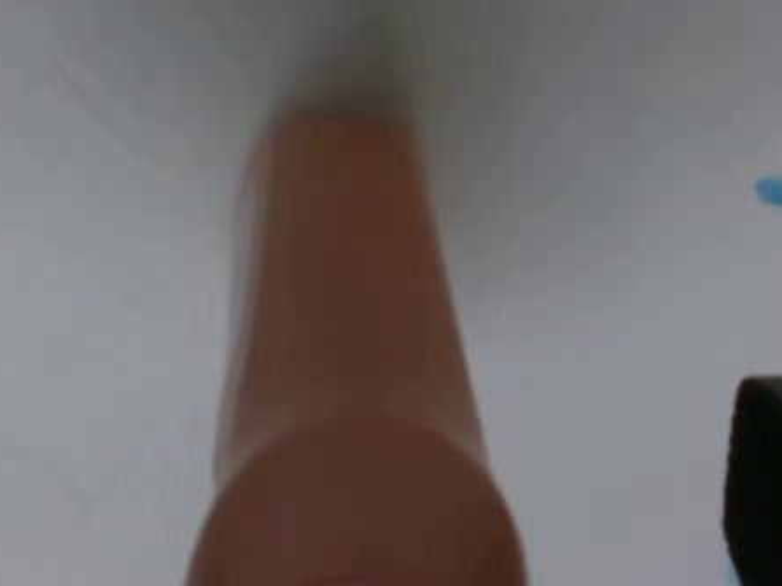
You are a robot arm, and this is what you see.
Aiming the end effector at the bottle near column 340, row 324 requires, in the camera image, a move up.
